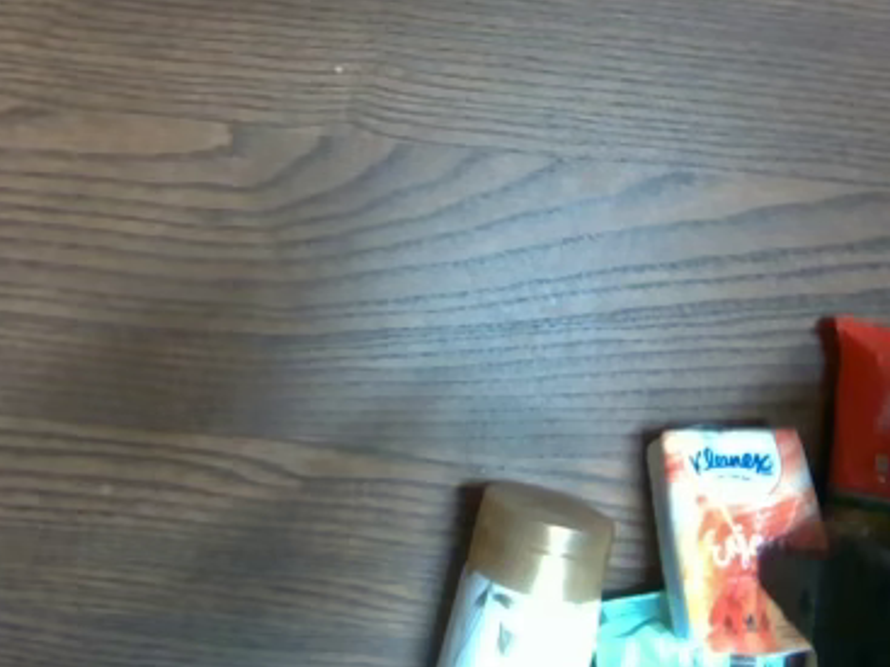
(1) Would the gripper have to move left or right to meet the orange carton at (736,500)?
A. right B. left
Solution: A
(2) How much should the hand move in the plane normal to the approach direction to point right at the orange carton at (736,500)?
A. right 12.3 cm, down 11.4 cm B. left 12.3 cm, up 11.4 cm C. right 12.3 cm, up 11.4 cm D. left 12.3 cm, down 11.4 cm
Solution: A
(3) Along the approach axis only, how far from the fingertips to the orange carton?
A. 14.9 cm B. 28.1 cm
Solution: A
